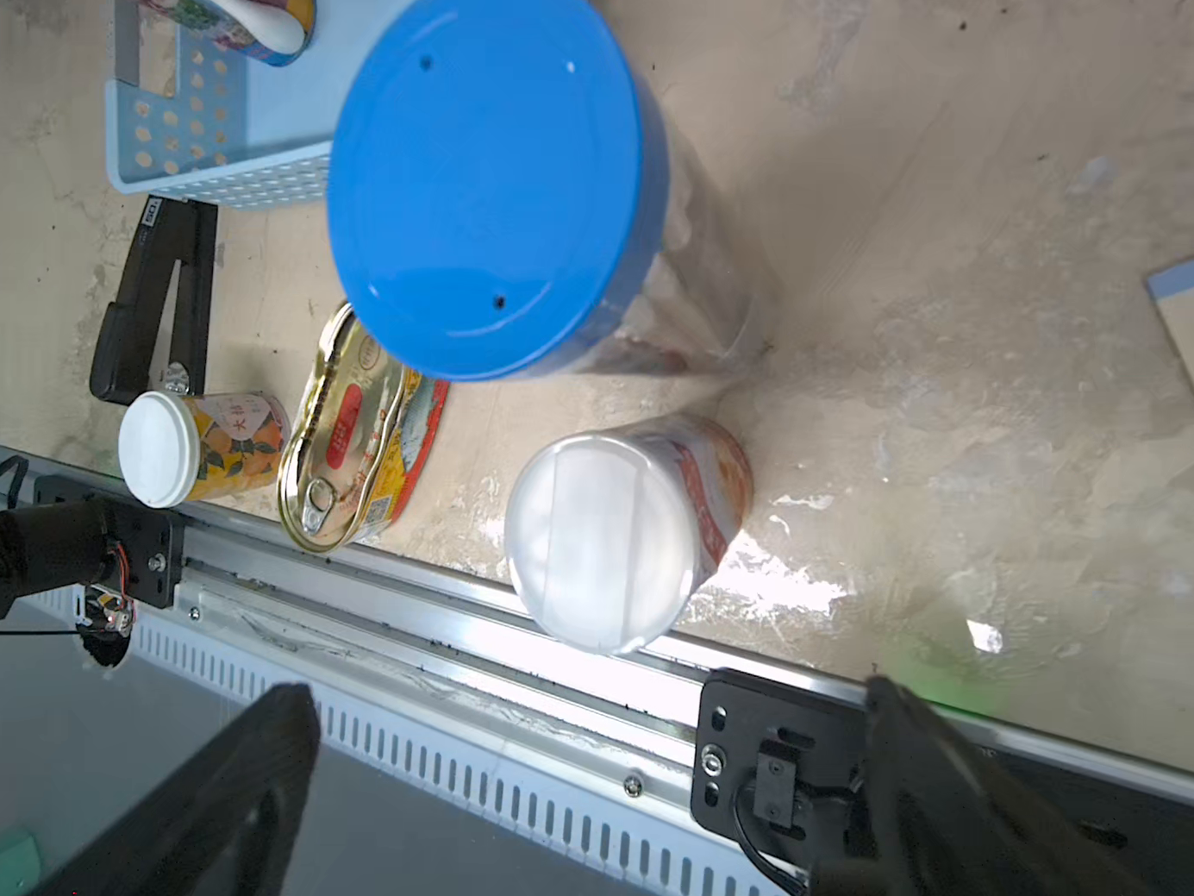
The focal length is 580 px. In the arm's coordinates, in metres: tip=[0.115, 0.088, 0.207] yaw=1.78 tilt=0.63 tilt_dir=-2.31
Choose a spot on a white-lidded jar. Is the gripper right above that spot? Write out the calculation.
White-lidded jar: at (605, 534)
Spot straight below the gripper: (711, 570)
Offset right in the image ≈ -0.029 m
Offset up in the image ≈ 0.012 m
Image right, in the arm's axes = (cos(yaw), sin(yaw)) = (cos(1.78), sin(1.78)) = (-0.208, 0.978)
Image up, in the arm's axes = (-sin(yaw), cos(yaw)) = (-0.978, -0.208)
Move = offset right × image right + offset up × image up = -0.029 × (-0.208, 0.978) + 0.012 × (-0.978, -0.208) = (-0.006, -0.031) m
New position = tip + move = (0.115, 0.088) + (-0.006, -0.031) = (0.109, 0.057) m
Length of the move = √((-0.006)² + (-0.031)²) = 0.032 m
Lined up (within 0.02 m)? 0.032 ≥ 0.02, so no
